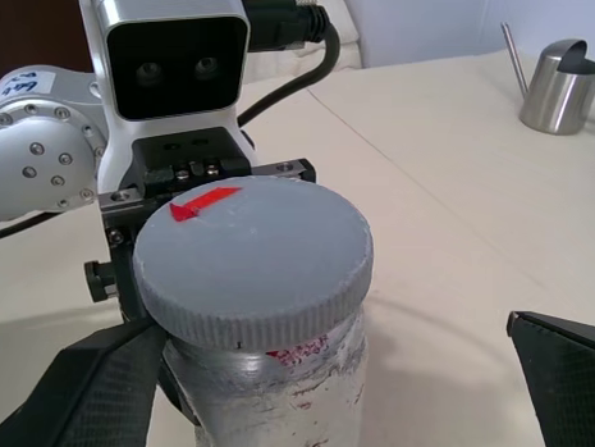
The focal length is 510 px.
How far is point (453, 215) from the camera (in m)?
0.45
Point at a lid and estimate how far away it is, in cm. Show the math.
Position in the image: (253, 263)
Opposite edges: (134, 263), (371, 263)
Size in pixels = 371 - 134 = 237 px
Real size ≈ 4.7 cm
Depth = focal length * real size / size in pixels = 510 * 4.7 / 237 = 10.1 cm
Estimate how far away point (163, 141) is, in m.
0.18
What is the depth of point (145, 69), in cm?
15.4
